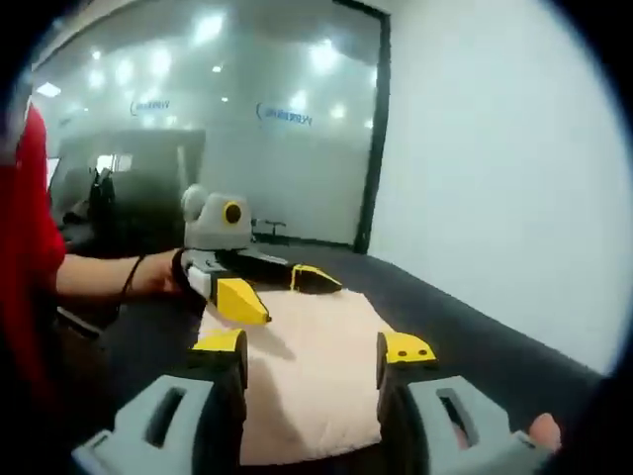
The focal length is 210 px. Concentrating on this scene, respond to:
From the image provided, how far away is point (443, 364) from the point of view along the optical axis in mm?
190

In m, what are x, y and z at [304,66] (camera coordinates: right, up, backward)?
(-0.057, 0.801, -0.742)

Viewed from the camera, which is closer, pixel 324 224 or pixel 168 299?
pixel 168 299

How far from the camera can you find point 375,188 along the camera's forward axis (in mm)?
902

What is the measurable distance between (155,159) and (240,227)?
0.825 m

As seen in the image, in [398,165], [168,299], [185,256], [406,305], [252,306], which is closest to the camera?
[252,306]

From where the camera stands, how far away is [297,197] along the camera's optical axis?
872 millimetres

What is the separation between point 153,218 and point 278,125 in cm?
68.6

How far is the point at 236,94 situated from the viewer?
70.6cm

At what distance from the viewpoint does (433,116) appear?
1.823 feet

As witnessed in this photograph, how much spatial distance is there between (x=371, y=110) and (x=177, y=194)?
974 millimetres

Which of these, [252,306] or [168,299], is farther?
[168,299]

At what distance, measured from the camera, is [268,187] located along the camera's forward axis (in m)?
0.834

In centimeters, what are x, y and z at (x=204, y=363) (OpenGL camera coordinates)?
(-4.7, -5.3, -6.6)

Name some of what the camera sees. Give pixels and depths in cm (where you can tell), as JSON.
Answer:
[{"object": "towel", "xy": [307, 367]}, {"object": "black table", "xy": [475, 327], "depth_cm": 29.0}, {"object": "glass partition", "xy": [247, 148]}]

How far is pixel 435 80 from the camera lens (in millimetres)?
513

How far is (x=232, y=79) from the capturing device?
681 mm

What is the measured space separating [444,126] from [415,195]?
0.270m
